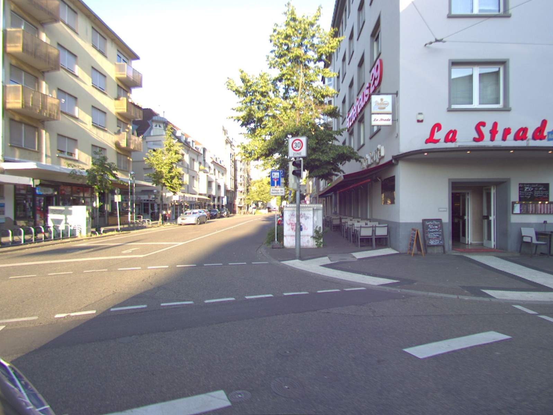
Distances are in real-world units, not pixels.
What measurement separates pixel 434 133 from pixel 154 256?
10186 mm

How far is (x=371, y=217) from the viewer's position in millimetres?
17448

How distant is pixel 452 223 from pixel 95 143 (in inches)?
1080

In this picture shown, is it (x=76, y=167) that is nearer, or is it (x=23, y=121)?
(x=23, y=121)

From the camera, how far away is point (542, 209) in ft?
36.7

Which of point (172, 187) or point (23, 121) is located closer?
point (23, 121)

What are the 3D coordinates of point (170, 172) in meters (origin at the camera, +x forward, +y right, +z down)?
(32.13, -9.73, -3.06)

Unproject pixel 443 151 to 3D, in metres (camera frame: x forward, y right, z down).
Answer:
(9.88, 4.87, -1.59)

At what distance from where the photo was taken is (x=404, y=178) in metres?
11.5

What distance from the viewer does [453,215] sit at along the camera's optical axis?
1137cm

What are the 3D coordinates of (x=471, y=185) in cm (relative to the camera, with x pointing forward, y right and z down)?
(1180, 680, -74)

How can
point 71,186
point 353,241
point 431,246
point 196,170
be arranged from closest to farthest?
point 431,246
point 353,241
point 71,186
point 196,170

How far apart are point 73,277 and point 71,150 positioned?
21.2 meters

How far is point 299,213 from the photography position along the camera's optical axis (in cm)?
1318

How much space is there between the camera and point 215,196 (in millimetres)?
70956

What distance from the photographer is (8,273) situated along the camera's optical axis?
883cm

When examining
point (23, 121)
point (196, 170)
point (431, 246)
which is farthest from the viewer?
point (196, 170)

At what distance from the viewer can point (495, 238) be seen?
501 inches

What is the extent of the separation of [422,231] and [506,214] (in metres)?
2.97

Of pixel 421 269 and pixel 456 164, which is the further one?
pixel 456 164

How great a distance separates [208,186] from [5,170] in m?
47.2

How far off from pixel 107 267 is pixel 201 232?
43.4ft

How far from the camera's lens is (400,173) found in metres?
11.7
